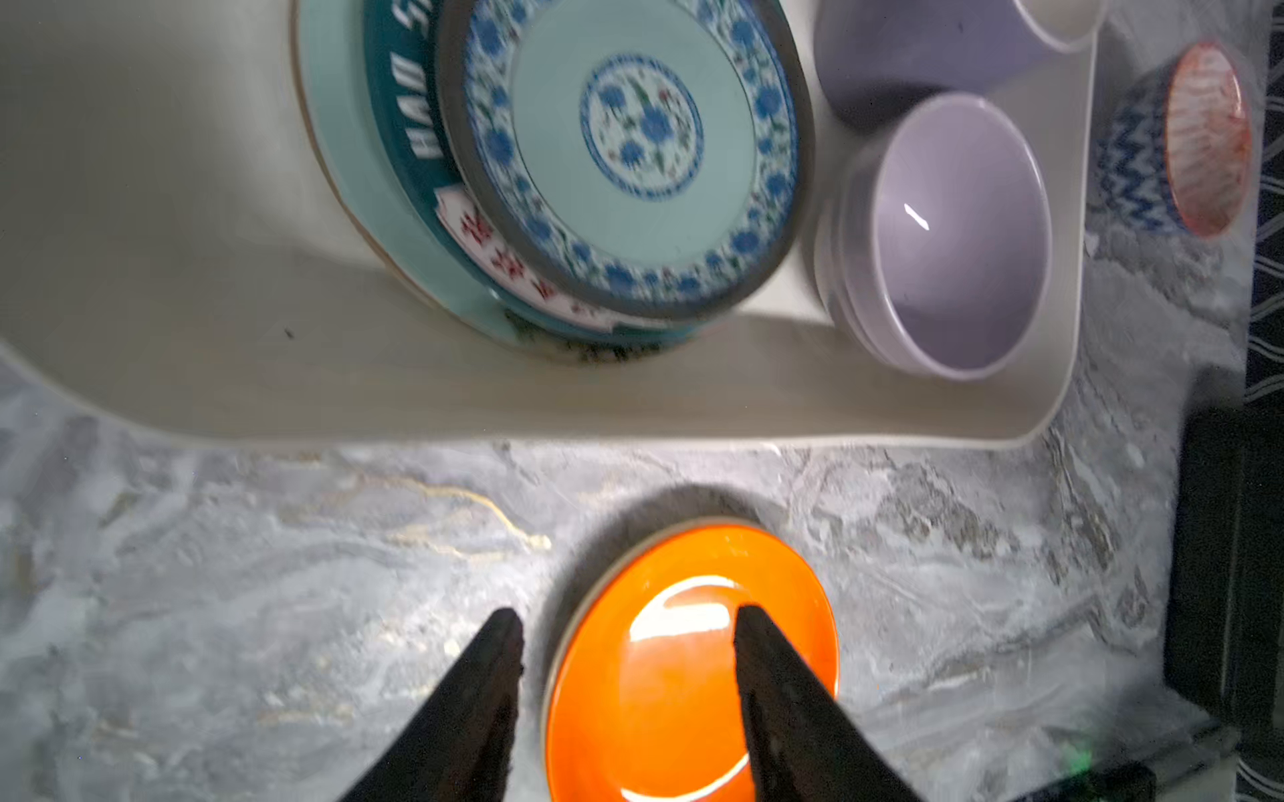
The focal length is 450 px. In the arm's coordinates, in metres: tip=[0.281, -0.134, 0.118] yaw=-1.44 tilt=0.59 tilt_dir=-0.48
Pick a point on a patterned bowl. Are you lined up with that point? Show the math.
Patterned bowl: pixel (1140, 160)
Going straight down, the gripper lands at: (537, 502)
Gap right in the image ≈ 0.377 m
Gap up in the image ≈ 0.182 m
Image right, in the arm's axes = (cos(yaw), sin(yaw)) = (cos(-1.44), sin(-1.44)) = (0.130, -0.991)
Image up, in the arm's axes = (-sin(yaw), cos(yaw)) = (0.991, 0.130)
Move = gap right * image right + gap up * image up = 0.377 * (0.130, -0.991) + 0.182 * (0.991, 0.130) = (0.229, -0.350) m
Goal = tip + move = (0.281, -0.134) + (0.229, -0.350) = (0.510, -0.484) m
Length of the move = sqrt(0.229^2 + (-0.350)^2) = 0.418 m
Lined up (within 0.02 m)? 0.418 >= 0.02, so no
